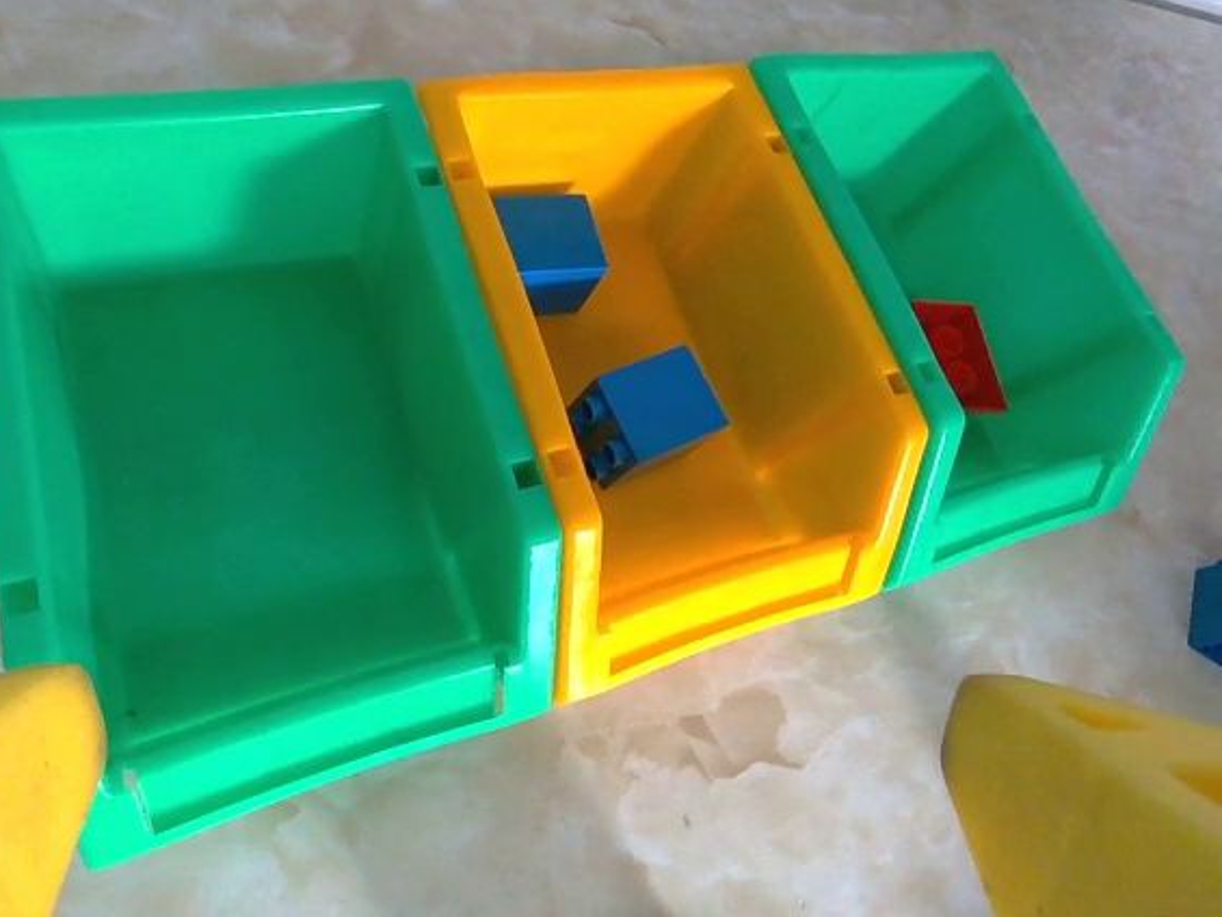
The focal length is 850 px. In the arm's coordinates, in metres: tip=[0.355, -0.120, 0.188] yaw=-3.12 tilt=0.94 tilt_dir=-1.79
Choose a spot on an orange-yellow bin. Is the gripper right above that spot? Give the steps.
Orange-yellow bin: at (595, 89)
Spot straight below the gripper: (347, 764)
Offset right in the image ≈ 0.052 m
Offset up in the image ≈ 0.194 m
Image right, in the arm's axes = (cos(yaw), sin(yaw)) = (cos(-3.12), sin(-3.12)) = (-1.000, -0.022)
Image up, in the arm's axes = (-sin(yaw), cos(yaw)) = (0.022, -1.000)
Move = offset right * image right + offset up * image up = 0.052 * (-1.000, -0.022) + 0.194 * (0.022, -1.000) = (-0.048, -0.195) m
New position = tip + move = (0.355, -0.120) + (-0.048, -0.195) = (0.307, -0.315) m
Distance to move = sqrt((-0.048)^2 + (-0.195)^2) = 0.201 m
Lined up (within 0.02 m)? 0.201 >= 0.02, so no
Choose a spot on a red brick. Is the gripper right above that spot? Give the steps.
Red brick: at (959, 351)
Spot straight below the gripper: (347, 764)
Offset right in the image ≈ 0.229 m
Offset up in the image ≈ 0.157 m
Image right, in the arm's axes = (cos(yaw), sin(yaw)) = (cos(-3.12), sin(-3.12)) = (-1.000, -0.022)
Image up, in the arm's axes = (-sin(yaw), cos(yaw)) = (0.022, -1.000)
Move = offset right * image right + offset up * image up = 0.229 * (-1.000, -0.022) + 0.157 * (0.022, -1.000) = (-0.226, -0.162) m
New position = tip + move = (0.355, -0.120) + (-0.226, -0.162) = (0.129, -0.282) m
Distance to move = sqrt((-0.226)^2 + (-0.162)^2) = 0.278 m
Lined up (within 0.02 m)? 0.278 >= 0.02, so no
